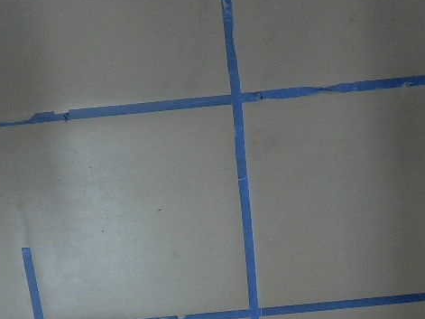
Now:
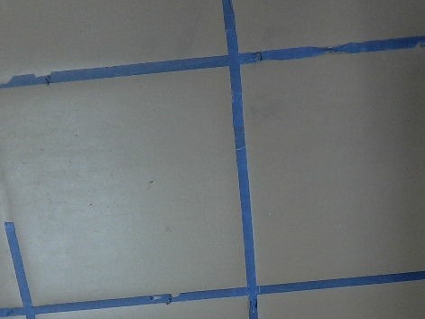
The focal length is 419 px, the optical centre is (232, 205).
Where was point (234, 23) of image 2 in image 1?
[236, 65]
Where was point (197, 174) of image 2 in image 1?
[202, 203]
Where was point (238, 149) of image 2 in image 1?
[240, 179]
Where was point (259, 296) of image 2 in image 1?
[261, 318]
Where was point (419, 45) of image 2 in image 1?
[405, 85]
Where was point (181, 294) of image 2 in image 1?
[187, 316]
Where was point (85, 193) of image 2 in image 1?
[97, 221]
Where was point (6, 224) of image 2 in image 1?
[23, 249]
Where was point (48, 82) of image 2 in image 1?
[66, 119]
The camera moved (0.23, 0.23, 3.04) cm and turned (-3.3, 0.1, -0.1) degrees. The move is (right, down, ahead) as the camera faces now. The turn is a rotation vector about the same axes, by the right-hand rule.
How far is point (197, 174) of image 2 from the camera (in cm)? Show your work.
Same point in image 1: (202, 203)
Lens distortion: small
Corrected for the turn = (202, 203) rotated by (3.3, -0.1, 0.1) degrees = (201, 179)
Shift in y = 179 - 174 = 5 px, too small to triangulate
Depth by eye: about 42.3 cm
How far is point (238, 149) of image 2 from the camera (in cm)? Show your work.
Same point in image 1: (240, 179)
Lens distortion: small
Corrected for the turn = (240, 179) rotated by (3.3, -0.1, 0.1) degrees = (239, 155)
Shift in y = 155 - 149 = 6 px, too small to triangulate
Depth by eye: about 41.8 cm
